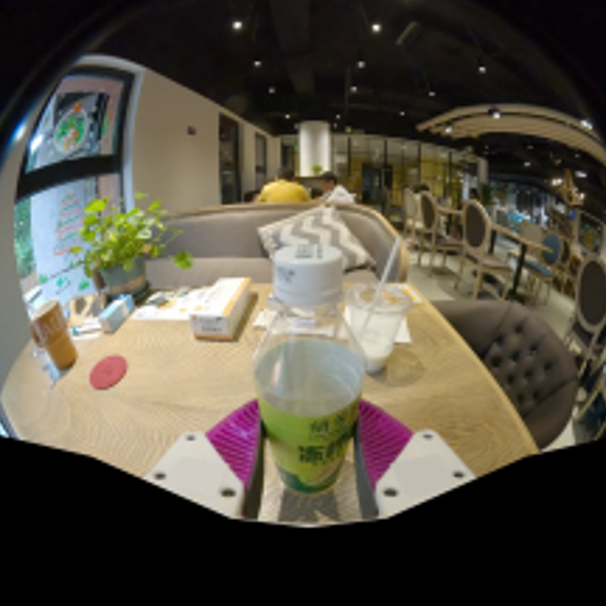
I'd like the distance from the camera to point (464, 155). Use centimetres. 455.7
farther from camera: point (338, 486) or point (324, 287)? point (338, 486)
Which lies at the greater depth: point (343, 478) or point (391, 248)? point (391, 248)
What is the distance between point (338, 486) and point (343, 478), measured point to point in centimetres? 1.2
